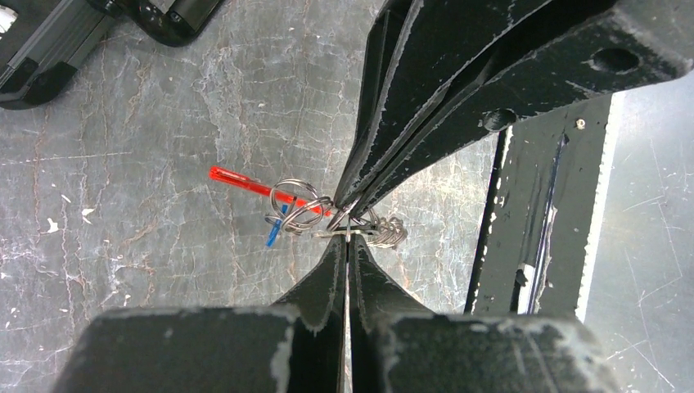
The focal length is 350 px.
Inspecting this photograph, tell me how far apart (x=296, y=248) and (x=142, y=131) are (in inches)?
6.10

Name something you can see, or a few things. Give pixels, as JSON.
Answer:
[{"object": "keyring", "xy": [295, 201]}, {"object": "small blue tag", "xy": [273, 233]}]

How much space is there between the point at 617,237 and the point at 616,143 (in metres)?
0.10

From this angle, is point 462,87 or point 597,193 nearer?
point 462,87

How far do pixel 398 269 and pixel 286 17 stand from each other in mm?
244

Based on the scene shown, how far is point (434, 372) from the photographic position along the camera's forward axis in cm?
3.0

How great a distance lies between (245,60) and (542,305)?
35.9 centimetres

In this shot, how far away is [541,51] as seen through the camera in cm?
7.2

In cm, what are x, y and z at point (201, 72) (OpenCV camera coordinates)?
(-12.5, -10.3, 29.1)

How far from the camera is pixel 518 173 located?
0.35 m

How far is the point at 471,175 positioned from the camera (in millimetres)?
340

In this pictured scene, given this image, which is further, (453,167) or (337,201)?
(453,167)

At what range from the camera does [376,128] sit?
0.11 m

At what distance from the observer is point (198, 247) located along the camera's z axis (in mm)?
286

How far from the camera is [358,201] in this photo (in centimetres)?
14.4

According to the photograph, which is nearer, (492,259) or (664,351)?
(492,259)

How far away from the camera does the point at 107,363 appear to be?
3.1cm

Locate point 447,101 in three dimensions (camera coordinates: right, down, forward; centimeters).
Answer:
(2.6, -2.7, 9.7)
